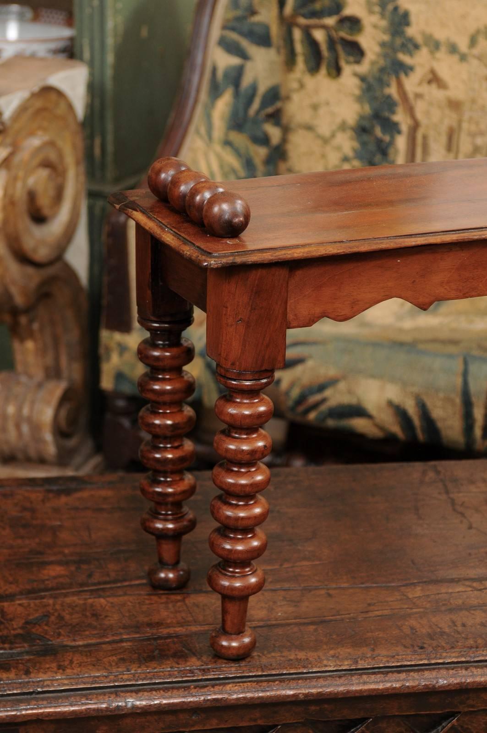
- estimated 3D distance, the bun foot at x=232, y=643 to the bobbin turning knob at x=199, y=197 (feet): 1.6
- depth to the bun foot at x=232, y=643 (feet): 5.2
